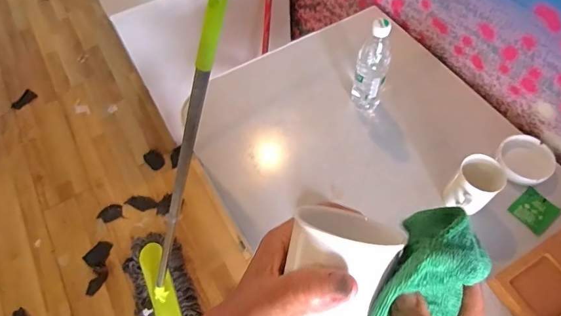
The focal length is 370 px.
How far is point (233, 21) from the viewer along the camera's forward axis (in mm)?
1083

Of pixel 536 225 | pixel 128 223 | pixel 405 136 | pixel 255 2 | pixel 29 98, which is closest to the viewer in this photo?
pixel 536 225

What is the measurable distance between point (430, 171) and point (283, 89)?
12.94 inches

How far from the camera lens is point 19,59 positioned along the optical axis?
1441mm

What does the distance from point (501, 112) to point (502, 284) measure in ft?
1.132

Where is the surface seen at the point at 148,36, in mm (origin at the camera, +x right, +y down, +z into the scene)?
(-363, -337, 1046)

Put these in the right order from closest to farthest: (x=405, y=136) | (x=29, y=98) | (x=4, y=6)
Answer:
(x=405, y=136) → (x=29, y=98) → (x=4, y=6)

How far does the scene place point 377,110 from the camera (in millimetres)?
733

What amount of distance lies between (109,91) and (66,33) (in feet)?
1.014

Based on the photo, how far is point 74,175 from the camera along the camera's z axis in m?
1.286

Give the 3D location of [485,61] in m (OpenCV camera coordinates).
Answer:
(0.394, -0.184, 0.693)

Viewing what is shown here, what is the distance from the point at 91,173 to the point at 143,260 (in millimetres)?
365

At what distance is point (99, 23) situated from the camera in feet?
4.930

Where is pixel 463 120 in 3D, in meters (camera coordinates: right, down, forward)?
(0.354, -0.073, 0.703)

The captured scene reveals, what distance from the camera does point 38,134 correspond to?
135.0 centimetres

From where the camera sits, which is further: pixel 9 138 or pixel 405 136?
pixel 9 138

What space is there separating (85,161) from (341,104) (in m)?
0.987

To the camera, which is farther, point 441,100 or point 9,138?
point 9,138

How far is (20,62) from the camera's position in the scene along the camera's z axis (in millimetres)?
1438

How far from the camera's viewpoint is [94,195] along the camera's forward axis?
1.269 m

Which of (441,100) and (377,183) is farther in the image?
(441,100)

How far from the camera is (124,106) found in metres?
1.432

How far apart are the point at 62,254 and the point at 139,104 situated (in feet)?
1.834
